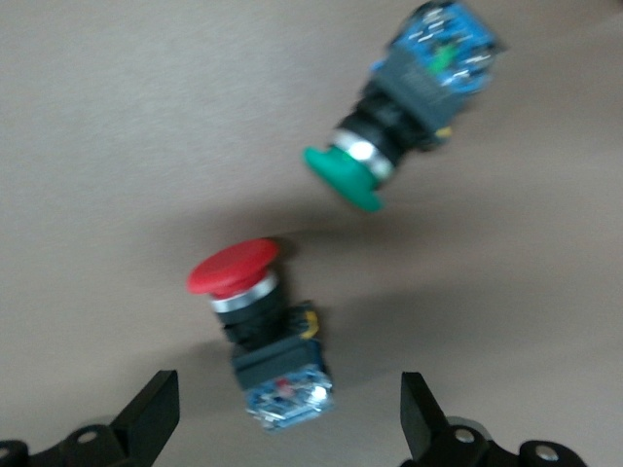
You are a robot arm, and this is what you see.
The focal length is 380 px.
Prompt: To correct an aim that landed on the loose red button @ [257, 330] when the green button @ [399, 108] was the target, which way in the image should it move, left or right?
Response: right

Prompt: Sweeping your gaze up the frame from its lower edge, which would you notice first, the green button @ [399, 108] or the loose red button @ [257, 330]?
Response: the loose red button

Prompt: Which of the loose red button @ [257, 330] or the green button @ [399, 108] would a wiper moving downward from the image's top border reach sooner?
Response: the green button

